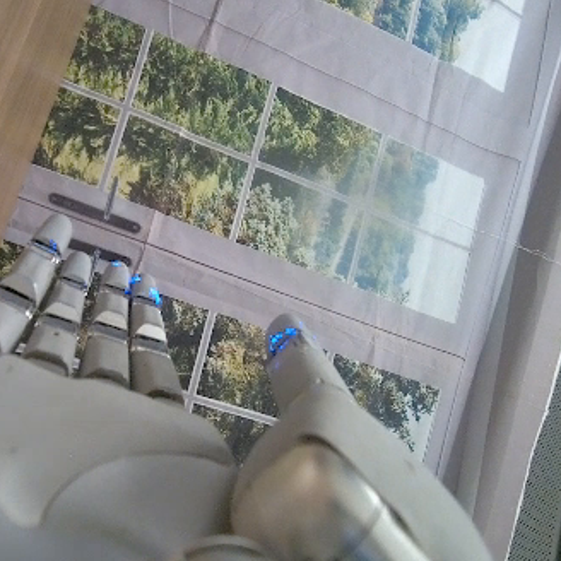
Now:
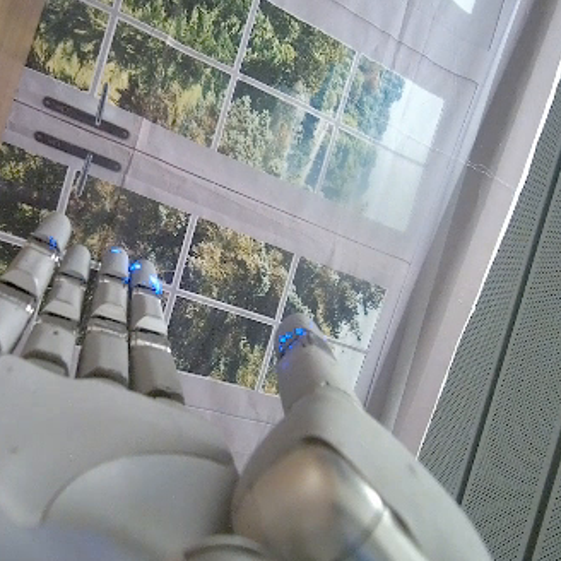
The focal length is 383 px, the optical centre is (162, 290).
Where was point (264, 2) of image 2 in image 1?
[281, 91]
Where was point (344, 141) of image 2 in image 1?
[377, 226]
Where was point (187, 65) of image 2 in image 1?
[202, 156]
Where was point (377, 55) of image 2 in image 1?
[405, 137]
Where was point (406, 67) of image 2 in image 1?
[438, 148]
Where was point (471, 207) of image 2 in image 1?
[529, 294]
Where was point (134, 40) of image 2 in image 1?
[146, 133]
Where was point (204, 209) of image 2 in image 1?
[223, 304]
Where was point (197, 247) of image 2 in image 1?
[216, 346]
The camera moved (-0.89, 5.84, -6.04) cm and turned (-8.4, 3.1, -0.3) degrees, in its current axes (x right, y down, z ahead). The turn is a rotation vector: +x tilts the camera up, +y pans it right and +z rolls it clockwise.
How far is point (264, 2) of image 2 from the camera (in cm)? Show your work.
Match in image 1: (281, 91)
Lens distortion: small, but non-square pixels can throw off triangulation
Depth by eye ~ 59.6 cm
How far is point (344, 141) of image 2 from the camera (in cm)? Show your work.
Match in image 1: (377, 226)
Lens distortion: small, but non-square pixels can throw off triangulation
Depth by eye ~ 65.3 cm
